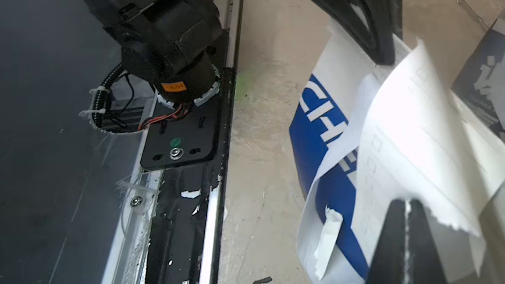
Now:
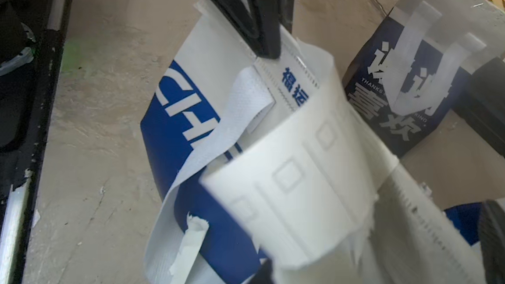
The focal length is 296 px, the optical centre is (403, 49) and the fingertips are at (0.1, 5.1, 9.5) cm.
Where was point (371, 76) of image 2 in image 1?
[478, 93]
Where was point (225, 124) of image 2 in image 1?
[352, 126]
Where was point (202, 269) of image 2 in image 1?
[338, 258]
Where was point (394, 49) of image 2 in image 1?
[501, 62]
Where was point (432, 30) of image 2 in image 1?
out of view
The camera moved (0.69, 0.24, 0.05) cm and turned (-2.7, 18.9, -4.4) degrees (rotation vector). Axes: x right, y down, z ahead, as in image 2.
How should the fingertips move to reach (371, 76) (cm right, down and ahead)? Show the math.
Same point in image 1: (478, 93)
Lens distortion: small
Corrected for the turn = (478, 93) rotated by (2.7, -18.9, 4.4) degrees = (376, 80)
Disparity in x = 376 - 371 = 5 px, too small to triangulate
Depth by eye ≈ 34.6 cm
Right of the camera ≈ -3.8 cm
Down from the camera ≈ 3.0 cm
From the fingertips = (right, down, depth) - fingertips = (-3.8, 3.0, 34.6) - (0.1, 5.1, 9.5) = (-3.9, -2.1, 25.1) cm
Between the fingers? no
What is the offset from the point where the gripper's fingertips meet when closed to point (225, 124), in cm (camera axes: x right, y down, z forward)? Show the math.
Same point in image 1: (352, 126)
Lens distortion: small, but non-square pixels can throw off triangulation
Depth by eye ≈ 16.8 cm
Right of the camera ≈ -10.1 cm
Down from the camera ≈ 4.0 cm
From the fingertips = (right, down, depth) - fingertips = (-10.1, 4.0, 16.8) - (0.1, 5.1, 9.5) = (-10.2, -1.1, 7.3) cm
Between the fingers? no
